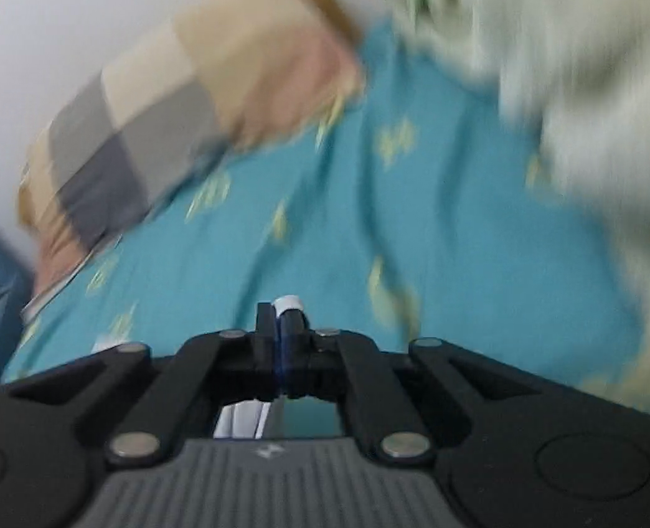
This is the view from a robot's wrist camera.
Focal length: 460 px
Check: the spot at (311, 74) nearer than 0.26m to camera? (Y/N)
N
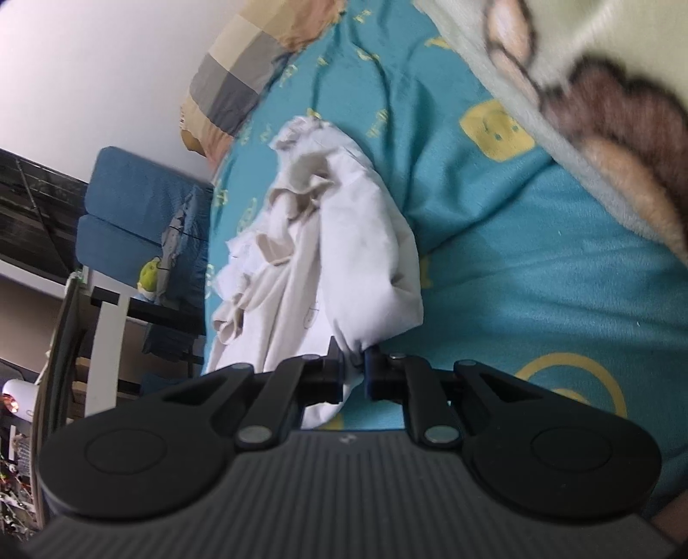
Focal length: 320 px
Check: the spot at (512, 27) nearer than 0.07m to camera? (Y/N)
N
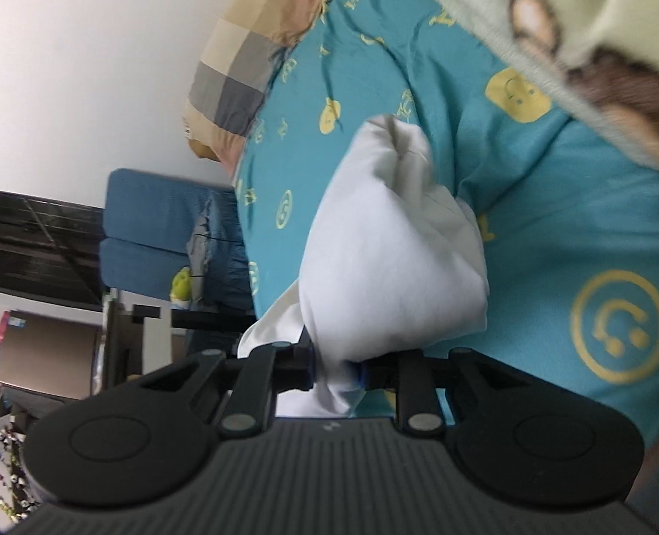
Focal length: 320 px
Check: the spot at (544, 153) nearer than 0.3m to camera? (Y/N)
Y
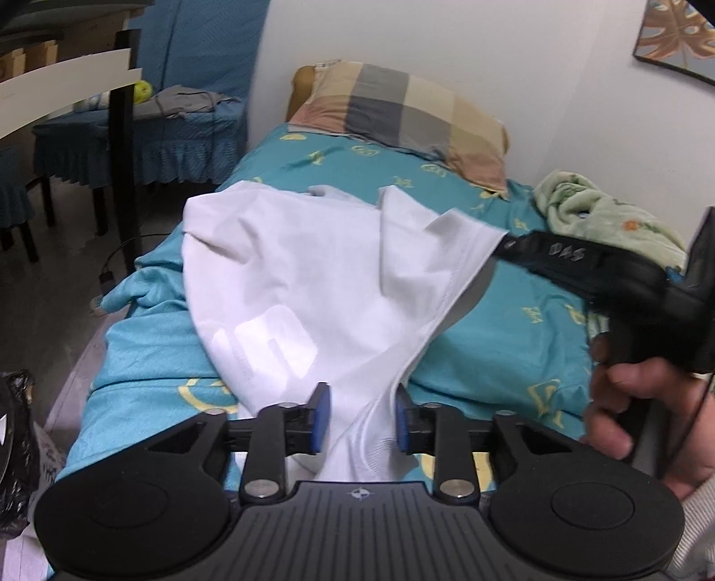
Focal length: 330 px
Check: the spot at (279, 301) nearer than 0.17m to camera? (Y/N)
N
